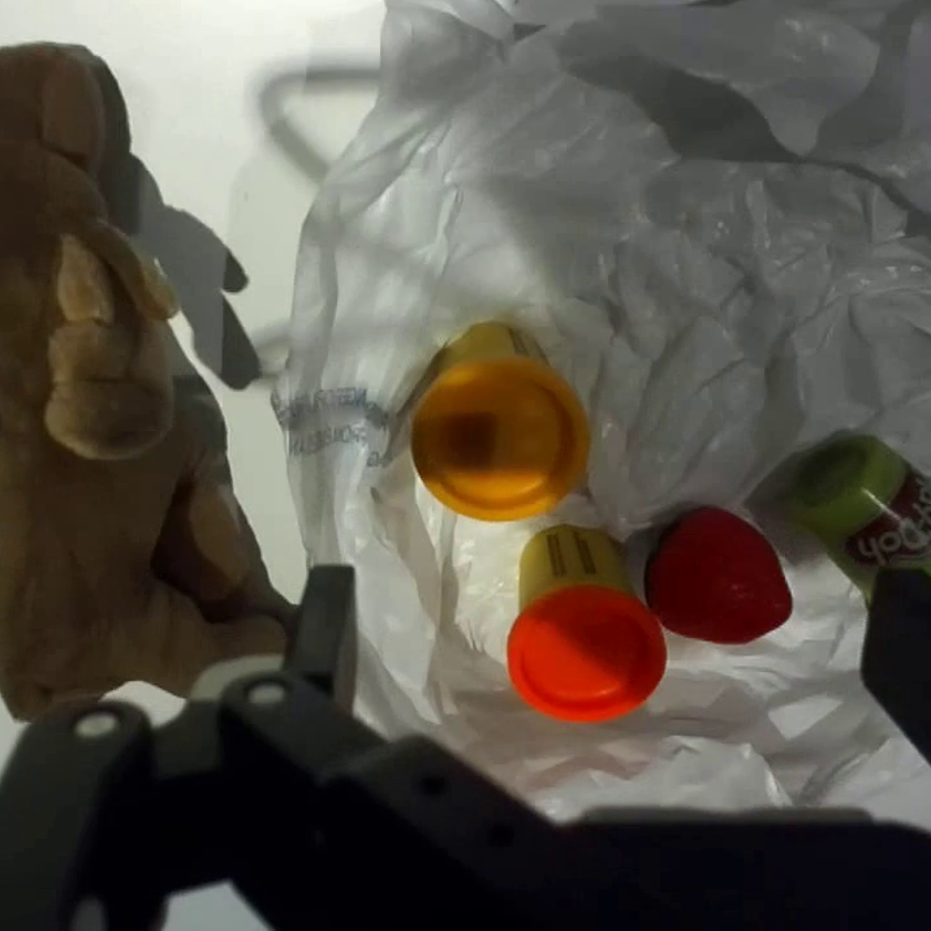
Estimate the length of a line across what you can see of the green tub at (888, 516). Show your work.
Physical size ≈ 4.0 cm
Edge pixels: (857, 585), (928, 479)
Size in the image = √((928 − 857)² + (585 − 479)²) = 128 px
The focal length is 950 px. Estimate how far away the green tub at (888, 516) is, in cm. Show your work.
Distance from the camera = focal length × physical size ÷ size in the image = 950 × 4.0 ÷ 128 = 29.7 cm
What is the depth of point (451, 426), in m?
0.270
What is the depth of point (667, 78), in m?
0.246
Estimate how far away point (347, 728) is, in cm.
10.7
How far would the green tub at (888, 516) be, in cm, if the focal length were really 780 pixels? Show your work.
Distance from the camera = focal length × physical size ÷ size in the image = 780 × 4.0 ÷ 128 = 24.4 cm
